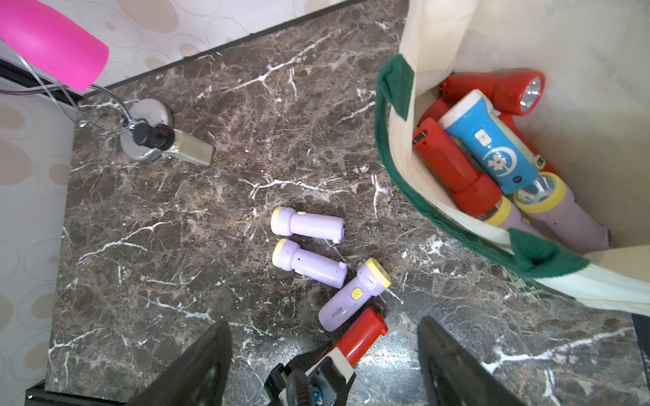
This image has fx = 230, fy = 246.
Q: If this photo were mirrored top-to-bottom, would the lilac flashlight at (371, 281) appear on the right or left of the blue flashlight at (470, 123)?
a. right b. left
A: b
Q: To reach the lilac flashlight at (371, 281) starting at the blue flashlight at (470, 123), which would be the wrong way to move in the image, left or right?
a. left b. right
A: b
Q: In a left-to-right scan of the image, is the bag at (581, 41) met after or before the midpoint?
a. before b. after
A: b
